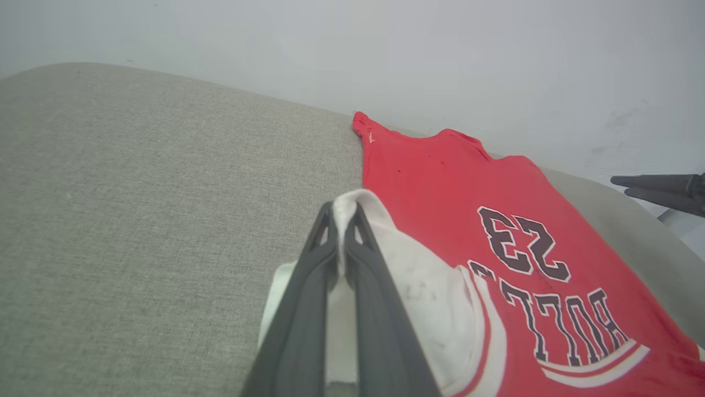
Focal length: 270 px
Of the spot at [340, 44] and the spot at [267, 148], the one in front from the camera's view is the spot at [267, 148].
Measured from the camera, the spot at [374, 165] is 0.306 meters away.
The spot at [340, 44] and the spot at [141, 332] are 0.512 meters apart.
